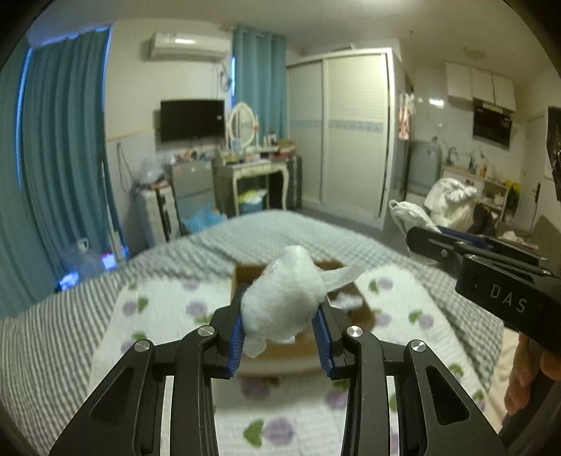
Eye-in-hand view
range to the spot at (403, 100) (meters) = 1.82
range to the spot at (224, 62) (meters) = 1.83
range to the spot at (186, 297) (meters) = 0.43
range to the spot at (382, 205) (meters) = 2.17
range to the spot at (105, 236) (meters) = 1.60
